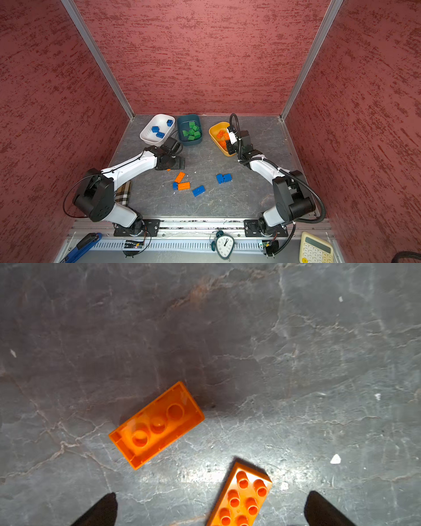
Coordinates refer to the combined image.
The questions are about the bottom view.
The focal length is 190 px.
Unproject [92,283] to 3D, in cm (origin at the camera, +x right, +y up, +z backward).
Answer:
(-8.5, 7.5, -13.8)

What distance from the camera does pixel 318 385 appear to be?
154 millimetres

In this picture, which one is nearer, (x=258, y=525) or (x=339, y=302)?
(x=339, y=302)

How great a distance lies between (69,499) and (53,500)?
1.3cm

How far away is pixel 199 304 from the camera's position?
14.2 cm

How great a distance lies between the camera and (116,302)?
140 mm

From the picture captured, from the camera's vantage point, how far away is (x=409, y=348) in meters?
0.153

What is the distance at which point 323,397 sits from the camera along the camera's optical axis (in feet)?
0.509

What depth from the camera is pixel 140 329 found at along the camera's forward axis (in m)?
0.143

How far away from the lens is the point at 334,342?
5.90 inches

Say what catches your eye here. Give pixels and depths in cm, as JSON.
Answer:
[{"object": "upturned orange brick", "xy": [157, 426], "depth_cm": 14.0}]

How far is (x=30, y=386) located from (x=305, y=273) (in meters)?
0.221

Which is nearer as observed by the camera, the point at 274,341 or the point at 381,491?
the point at 274,341

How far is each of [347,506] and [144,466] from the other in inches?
7.04

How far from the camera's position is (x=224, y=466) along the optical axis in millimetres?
160

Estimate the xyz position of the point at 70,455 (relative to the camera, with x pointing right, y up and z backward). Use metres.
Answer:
(-0.111, -0.046, -0.153)

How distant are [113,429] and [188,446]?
6.1 cm
